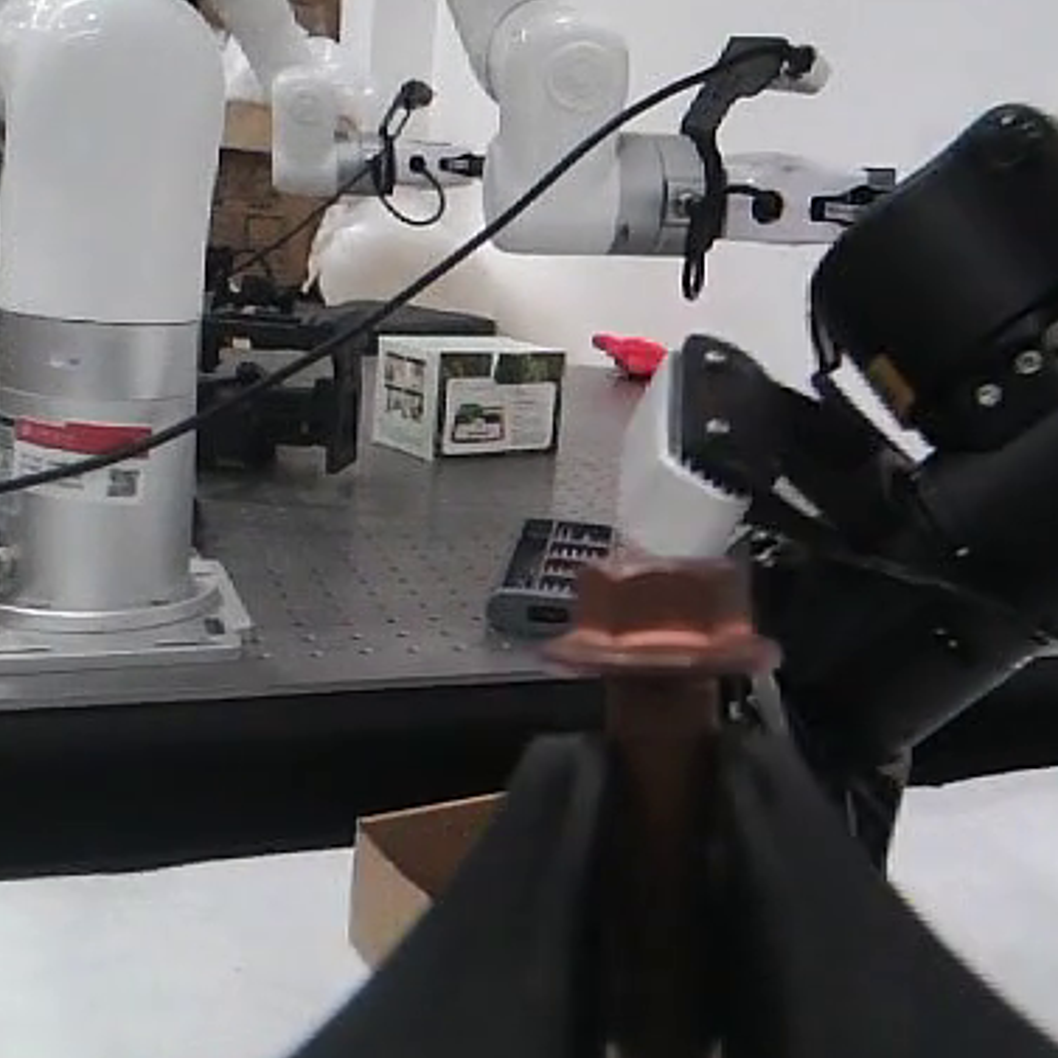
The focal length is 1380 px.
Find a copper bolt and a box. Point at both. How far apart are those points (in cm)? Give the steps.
Copper bolt: pixel (660, 627), depth ≈ 10.7 cm
Box: pixel (456, 394), depth ≈ 116.6 cm
Gap across the image ≈ 17.7 cm
Depth gap = 116.6 − 10.7 = 105.9 cm
Straight-line distance = √(gap across the image² + depth gap²) = √(17.7² + 105.9²) = 107.4 cm
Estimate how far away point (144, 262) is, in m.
0.655
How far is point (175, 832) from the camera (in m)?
0.633
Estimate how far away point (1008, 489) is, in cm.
34.4
